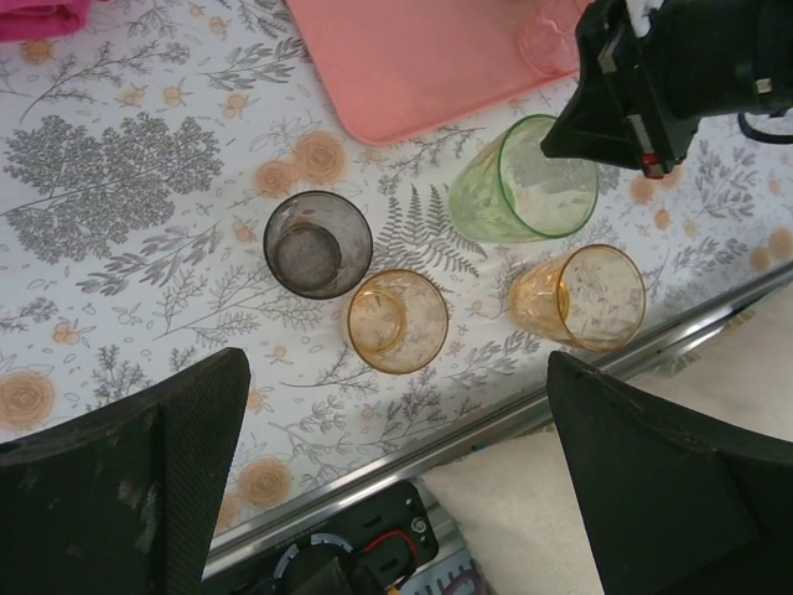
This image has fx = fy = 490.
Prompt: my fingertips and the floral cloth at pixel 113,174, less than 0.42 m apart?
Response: Yes.

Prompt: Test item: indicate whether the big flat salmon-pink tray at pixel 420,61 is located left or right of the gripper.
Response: Right, no doubt.

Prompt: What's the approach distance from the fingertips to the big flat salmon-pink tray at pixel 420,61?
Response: About 35.8 cm along the axis.

